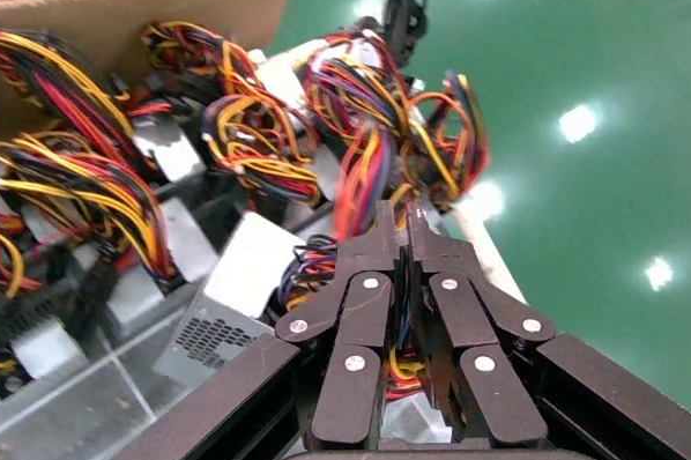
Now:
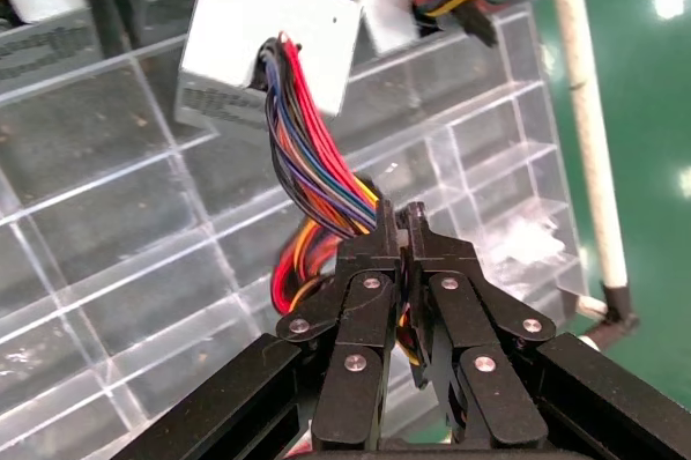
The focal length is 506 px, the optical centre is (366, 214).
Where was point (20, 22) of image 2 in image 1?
[29, 378]
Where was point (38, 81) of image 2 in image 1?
[35, 398]
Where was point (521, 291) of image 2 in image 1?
out of view
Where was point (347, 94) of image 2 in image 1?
hidden
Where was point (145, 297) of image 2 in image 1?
out of view
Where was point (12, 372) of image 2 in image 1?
out of view
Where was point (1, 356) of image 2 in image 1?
out of view
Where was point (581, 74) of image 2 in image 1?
[488, 260]
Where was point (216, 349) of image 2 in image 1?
out of view
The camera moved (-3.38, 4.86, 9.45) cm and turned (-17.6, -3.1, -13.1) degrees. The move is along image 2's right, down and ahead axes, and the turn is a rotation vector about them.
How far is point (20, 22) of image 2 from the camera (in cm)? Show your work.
In image 1: (29, 378)
Lens distortion: small
Corrected for the turn = (29, 378) rotated by (17.6, 3.1, 13.1) degrees = (66, 144)
Parallax in y = 144 - 22 = 122 px
Pixels from centre = 144 - 214 = -70 px
Depth = (focal length * move down - pixels from centre * move ahead) / parallax = (506 * 4.86 - (-70) * 9.45) / 122 = (2459.16 - (-661.5)) / 122 = 3120.66 / 122 = 25.6 cm
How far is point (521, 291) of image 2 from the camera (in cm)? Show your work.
In image 1: out of view, so can't triangulate
Depth by eye ~ 58.2 cm
